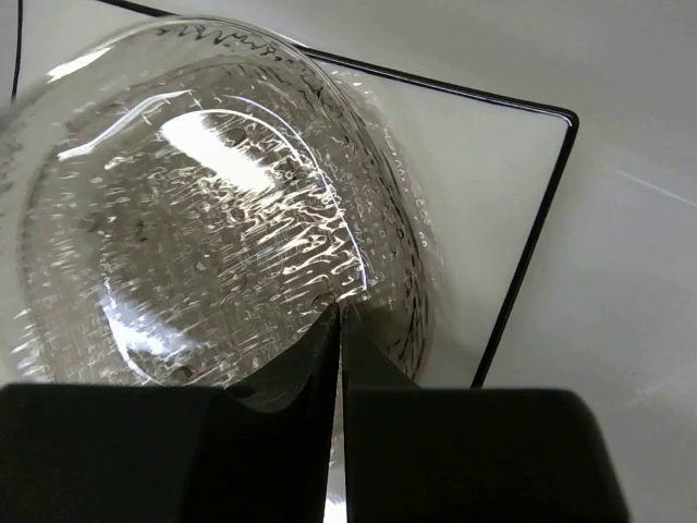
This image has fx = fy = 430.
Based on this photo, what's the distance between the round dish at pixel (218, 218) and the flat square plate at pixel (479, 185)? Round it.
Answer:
Around 9 cm.
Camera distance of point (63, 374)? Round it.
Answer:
Looks like 16 cm.
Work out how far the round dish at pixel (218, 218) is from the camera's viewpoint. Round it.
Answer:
It's roughly 15 cm from the lens.
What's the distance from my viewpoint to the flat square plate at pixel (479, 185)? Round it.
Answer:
I'd say 14 cm.
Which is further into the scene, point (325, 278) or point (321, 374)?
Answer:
Looks like point (325, 278).
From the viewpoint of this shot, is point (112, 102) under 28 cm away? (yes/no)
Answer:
yes
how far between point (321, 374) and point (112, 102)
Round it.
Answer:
It's about 13 cm.
